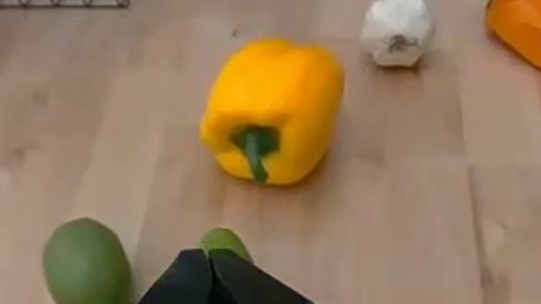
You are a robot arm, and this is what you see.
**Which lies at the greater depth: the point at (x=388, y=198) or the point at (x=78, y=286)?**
the point at (x=388, y=198)

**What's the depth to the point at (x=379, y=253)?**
13.6 inches

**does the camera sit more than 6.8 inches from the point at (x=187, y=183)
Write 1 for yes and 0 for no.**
1

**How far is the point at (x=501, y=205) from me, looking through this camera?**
14.4 inches

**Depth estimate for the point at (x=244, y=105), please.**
12.9 inches

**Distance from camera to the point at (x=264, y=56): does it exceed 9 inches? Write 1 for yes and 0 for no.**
1

